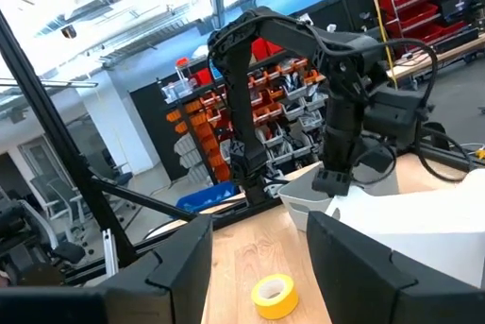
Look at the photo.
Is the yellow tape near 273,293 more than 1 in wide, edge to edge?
yes
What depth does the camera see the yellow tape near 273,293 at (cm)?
43.5 cm
